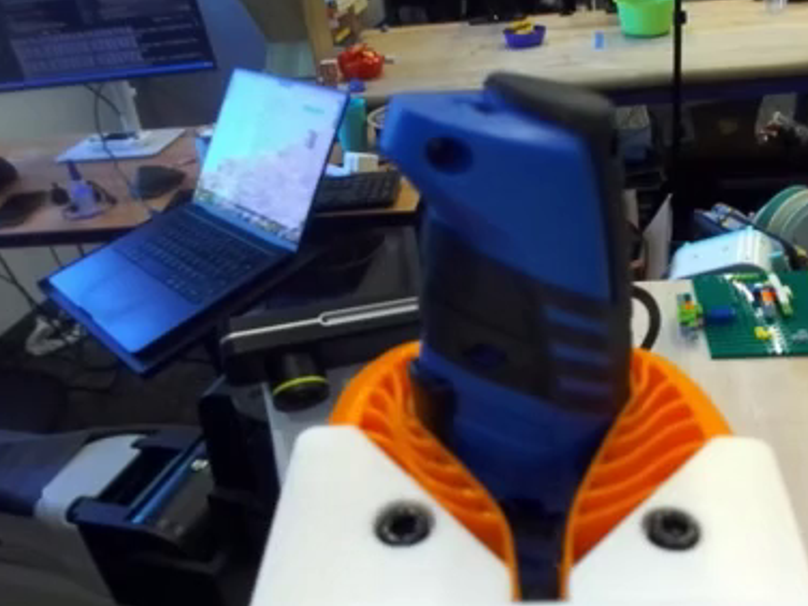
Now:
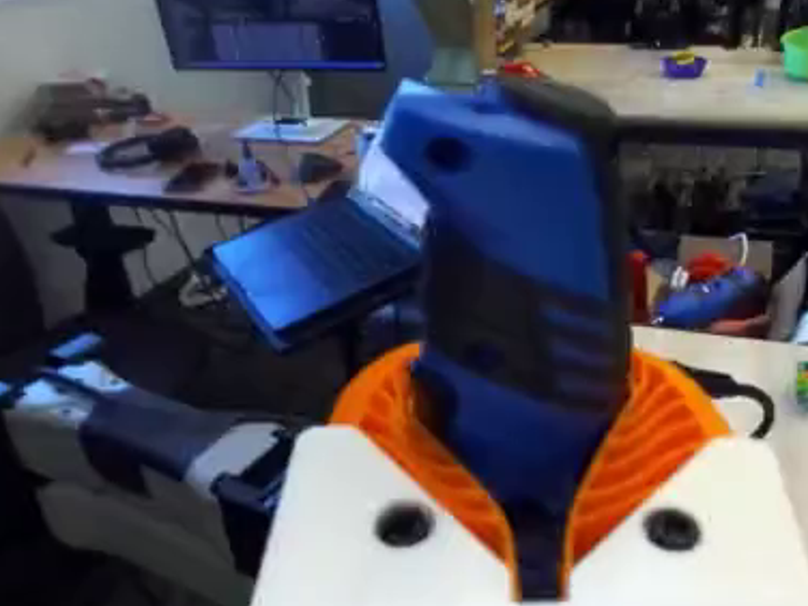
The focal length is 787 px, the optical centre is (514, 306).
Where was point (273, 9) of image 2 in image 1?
[79, 16]
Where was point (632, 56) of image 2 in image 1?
[472, 32]
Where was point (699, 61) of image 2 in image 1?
[538, 29]
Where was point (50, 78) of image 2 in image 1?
out of view
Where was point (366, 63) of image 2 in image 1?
[193, 64]
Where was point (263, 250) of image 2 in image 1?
[106, 271]
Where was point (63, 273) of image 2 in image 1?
out of view
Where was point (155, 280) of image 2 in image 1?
out of view
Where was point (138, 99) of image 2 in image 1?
out of view
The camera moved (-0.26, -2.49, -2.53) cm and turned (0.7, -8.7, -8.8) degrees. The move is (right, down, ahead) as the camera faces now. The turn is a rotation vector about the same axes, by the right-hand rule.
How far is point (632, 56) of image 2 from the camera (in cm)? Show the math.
In image 1: (472, 32)
Lens distortion: small
Corrected for the turn = (472, 32) rotated by (-0.7, 8.7, 8.8) degrees = (633, 47)
Shift in y = 47 - 56 = -9 px, too small to triangulate
Estimated depth ~ 264.1 cm
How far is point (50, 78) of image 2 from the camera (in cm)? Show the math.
In image 1: out of view, so can't triangulate
Estimated depth ~ 231.5 cm
